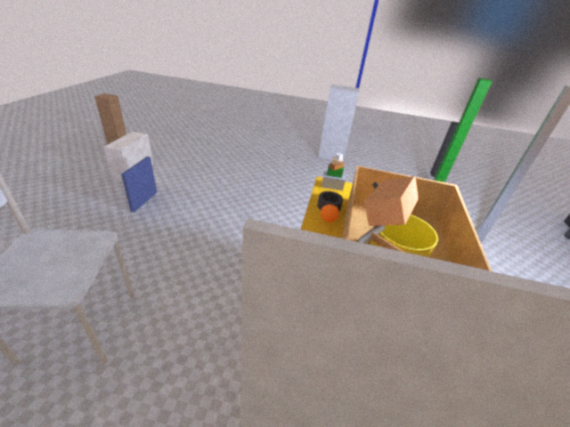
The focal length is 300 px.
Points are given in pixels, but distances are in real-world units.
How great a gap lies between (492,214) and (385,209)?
182.9 centimetres

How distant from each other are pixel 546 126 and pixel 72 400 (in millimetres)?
2913

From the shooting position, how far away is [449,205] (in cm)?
122.1

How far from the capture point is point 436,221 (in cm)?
128.4

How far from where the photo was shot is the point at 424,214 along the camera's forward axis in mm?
1312

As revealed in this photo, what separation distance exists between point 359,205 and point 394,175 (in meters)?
0.191

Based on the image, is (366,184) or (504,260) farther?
(504,260)

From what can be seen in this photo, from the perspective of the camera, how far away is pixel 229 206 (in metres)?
2.510

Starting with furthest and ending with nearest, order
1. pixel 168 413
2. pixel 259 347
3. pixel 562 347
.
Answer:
pixel 168 413 → pixel 259 347 → pixel 562 347

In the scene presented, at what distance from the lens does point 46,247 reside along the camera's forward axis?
4.416 ft

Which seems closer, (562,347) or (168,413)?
(562,347)

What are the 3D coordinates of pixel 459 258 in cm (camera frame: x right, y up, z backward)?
(59.0, -15.2, -102.3)

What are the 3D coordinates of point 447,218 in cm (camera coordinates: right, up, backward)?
(65.1, -2.0, -120.9)

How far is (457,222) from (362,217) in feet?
1.137

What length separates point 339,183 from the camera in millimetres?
1407

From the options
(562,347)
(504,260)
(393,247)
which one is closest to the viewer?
(562,347)

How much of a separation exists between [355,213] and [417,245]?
10.97 inches

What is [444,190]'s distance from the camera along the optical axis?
1230mm

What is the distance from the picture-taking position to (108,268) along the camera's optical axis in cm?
187.0

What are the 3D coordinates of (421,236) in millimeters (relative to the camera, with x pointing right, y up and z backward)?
(493, -82, -1089)

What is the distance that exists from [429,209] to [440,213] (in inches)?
1.83

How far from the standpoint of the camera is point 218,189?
8.870ft

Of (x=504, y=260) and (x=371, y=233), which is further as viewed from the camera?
(x=504, y=260)
